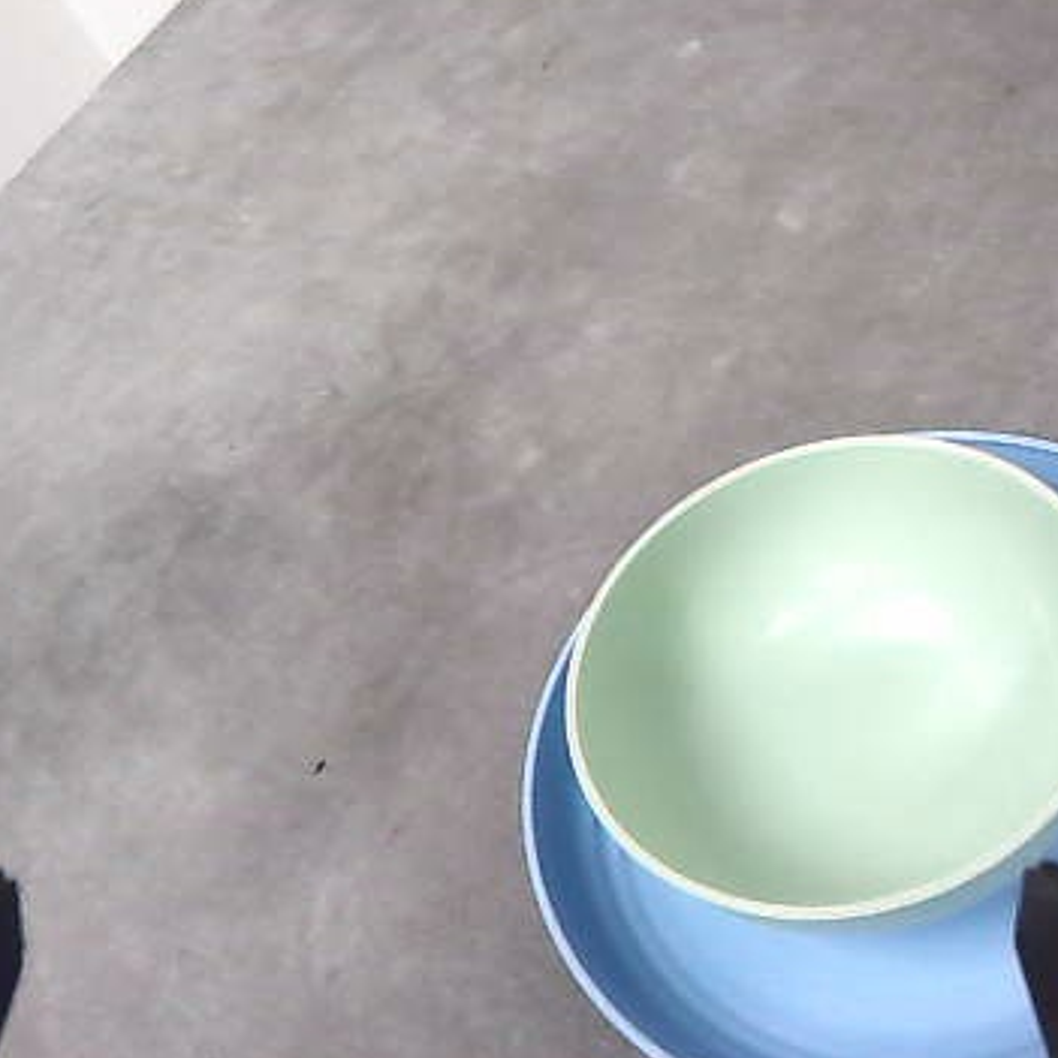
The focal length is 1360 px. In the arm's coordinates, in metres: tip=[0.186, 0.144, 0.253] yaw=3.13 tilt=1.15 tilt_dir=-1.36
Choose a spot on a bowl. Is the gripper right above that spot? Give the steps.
Bowl: at (845, 676)
Spot straight below the gripper: below the image
Error right in the image: about -0.003 m
Error up in the image: about 0.178 m
Image right, in the arm's axes = (cos(yaw), sin(yaw)) = (cos(3.13), sin(3.13)) = (-1.000, 0.012)
Image up, in the arm's axes = (-sin(yaw), cos(yaw)) = (-0.012, -1.000)
Move = error right * image right + error up * image up = -0.003 * (-1.000, 0.012) + 0.178 * (-0.012, -1.000) = (0.001, -0.178) m
New position = tip + move = (0.186, 0.144) + (0.001, -0.178) = (0.187, -0.034) m
Distance to move = sqrt(0.001^2 + (-0.178)^2) = 0.178 m
Lined up (within 0.02 m)? 0.178 >= 0.02, so no
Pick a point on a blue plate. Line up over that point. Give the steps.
Blue plate: at (860, 1032)
Spot straight below the gripper: below the image
Error right in the image: about -0.017 m
Error up in the image: about 0.079 m
Image right, in the arm's axes = (cos(yaw), sin(yaw)) = (cos(3.13), sin(3.13)) = (-1.000, 0.012)
Image up, in the arm's axes = (-sin(yaw), cos(yaw)) = (-0.012, -1.000)
Move = error right * image right + error up * image up = -0.017 * (-1.000, 0.012) + 0.079 * (-0.012, -1.000) = (0.016, -0.079) m
New position = tip + move = (0.186, 0.144) + (0.016, -0.079) = (0.202, 0.065) m
Distance to move = sqrt(0.016^2 + (-0.079)^2) = 0.081 m
Lined up before the move (within 0.02 m)? 0.081 >= 0.02, so no
